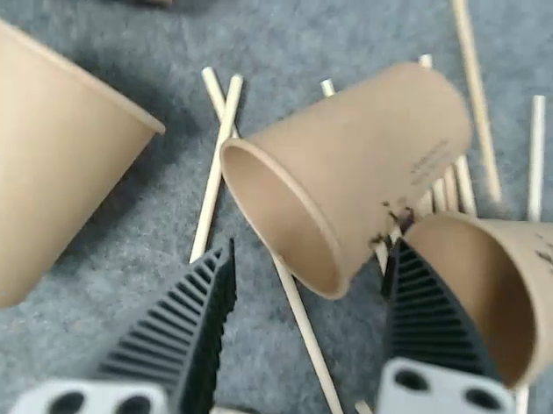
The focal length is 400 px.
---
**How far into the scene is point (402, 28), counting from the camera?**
The distance between the lens and point (402, 28) is 8.6 inches.

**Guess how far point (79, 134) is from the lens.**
In camera coordinates, point (79, 134) has a depth of 4.8 inches.

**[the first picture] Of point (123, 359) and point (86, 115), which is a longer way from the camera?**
Depth comparison of point (123, 359) and point (86, 115): the farther is point (86, 115).

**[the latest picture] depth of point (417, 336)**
Point (417, 336) has a depth from the camera of 3.5 inches.

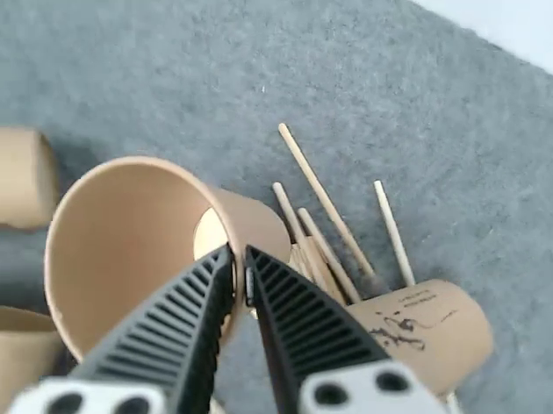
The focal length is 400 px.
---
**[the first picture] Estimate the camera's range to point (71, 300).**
Along the camera's viewing axis, point (71, 300) is 7.5 inches out.

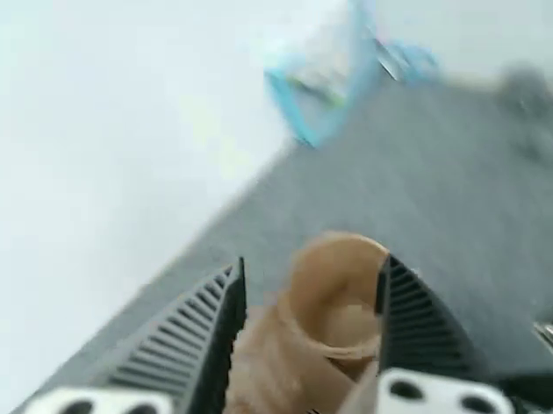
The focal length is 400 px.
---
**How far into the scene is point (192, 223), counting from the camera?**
Relative to the camera, point (192, 223) sits at a depth of 20.7 inches.

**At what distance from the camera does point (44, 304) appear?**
From where the picture was taken, point (44, 304) is about 17.3 inches away.

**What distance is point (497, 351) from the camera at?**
Looking through the camera, point (497, 351) is about 13.6 inches away.

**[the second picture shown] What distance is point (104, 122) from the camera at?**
Point (104, 122) lies at roughly 10.6 inches from the camera.

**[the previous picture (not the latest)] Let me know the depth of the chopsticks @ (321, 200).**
The camera sees the chopsticks @ (321, 200) at a depth of 10.8 inches.

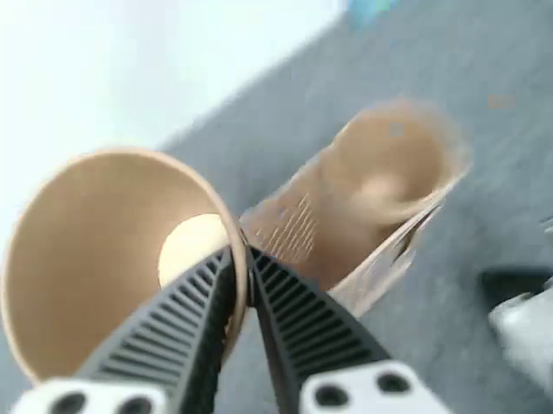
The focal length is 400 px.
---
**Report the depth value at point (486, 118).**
Along the camera's viewing axis, point (486, 118) is 17.0 inches out.

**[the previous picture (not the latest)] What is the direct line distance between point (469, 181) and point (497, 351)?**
The distance separating point (469, 181) and point (497, 351) is roughly 7.2 inches.

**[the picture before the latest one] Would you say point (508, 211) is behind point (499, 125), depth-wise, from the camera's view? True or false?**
False

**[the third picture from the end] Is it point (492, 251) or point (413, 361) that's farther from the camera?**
When point (492, 251) and point (413, 361) are compared by camera distance, the farther is point (492, 251).

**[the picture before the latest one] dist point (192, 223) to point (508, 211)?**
In the real scene, point (192, 223) and point (508, 211) are separated by 14.4 inches, point to point.

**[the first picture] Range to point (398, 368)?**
Point (398, 368) lies at roughly 3.0 inches from the camera.

